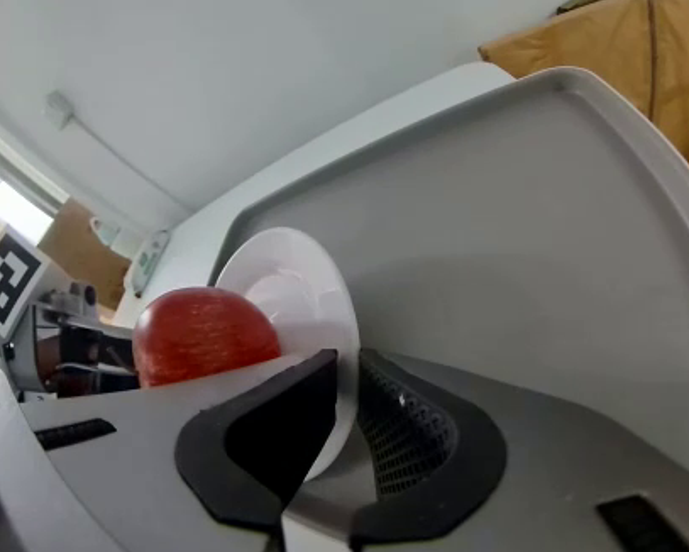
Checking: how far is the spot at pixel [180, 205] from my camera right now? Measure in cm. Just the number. 71.8
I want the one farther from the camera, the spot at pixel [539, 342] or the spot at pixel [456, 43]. spot at pixel [456, 43]
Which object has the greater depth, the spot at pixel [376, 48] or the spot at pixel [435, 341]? spot at pixel [376, 48]
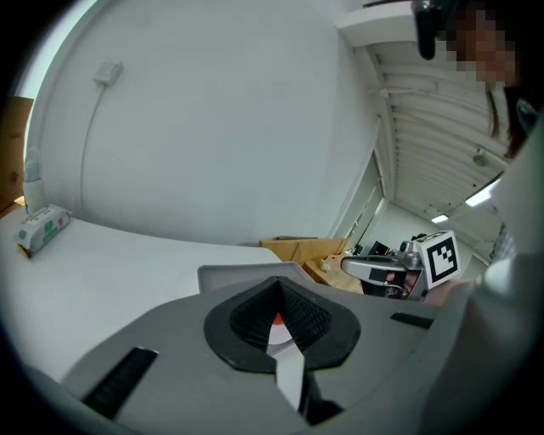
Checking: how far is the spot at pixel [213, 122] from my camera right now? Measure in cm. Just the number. 39.7
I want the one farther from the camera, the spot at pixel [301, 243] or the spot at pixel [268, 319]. spot at pixel [301, 243]
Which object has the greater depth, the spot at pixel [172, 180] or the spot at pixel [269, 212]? spot at pixel [269, 212]
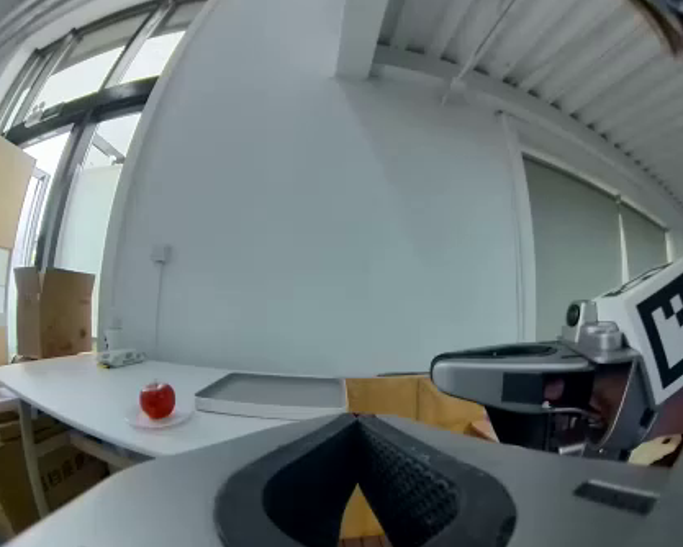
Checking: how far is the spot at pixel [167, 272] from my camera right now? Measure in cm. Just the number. 104.5
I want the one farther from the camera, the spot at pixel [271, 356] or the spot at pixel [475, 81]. spot at pixel [475, 81]
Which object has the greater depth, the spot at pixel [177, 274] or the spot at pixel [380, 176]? spot at pixel [380, 176]
